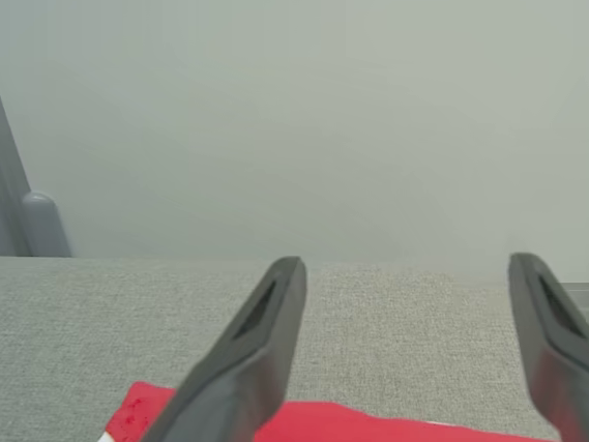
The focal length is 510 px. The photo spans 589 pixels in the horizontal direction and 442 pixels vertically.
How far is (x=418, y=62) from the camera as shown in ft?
2.09

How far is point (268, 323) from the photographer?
9.4 cm

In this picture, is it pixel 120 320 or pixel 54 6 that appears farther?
pixel 54 6

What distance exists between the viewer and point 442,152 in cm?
71.0

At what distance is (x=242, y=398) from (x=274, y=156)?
2.113 feet

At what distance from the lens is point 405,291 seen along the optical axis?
0.39 meters

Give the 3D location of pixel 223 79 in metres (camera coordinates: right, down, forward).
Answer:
(-0.085, -0.176, 0.656)

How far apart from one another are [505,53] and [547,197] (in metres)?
0.26

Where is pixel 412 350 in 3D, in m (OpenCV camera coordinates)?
(0.080, 0.088, 0.336)

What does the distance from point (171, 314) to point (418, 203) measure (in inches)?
19.25

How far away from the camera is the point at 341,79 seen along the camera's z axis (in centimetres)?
65.2

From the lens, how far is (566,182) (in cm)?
74.2

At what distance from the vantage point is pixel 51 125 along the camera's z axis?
0.70 m

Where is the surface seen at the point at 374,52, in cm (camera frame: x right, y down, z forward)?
(10.0, -21.2, 63.2)

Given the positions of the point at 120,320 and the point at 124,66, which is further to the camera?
the point at 124,66

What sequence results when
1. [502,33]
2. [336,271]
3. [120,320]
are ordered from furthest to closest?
[502,33] → [336,271] → [120,320]

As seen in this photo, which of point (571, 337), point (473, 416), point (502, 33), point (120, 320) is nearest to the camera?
point (571, 337)

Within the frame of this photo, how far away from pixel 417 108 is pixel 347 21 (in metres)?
0.15

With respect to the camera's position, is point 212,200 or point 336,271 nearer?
point 336,271

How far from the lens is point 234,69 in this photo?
65.0cm

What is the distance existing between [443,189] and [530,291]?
68.4 cm

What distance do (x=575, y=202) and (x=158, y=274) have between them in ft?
2.18

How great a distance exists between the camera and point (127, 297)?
1.253 feet
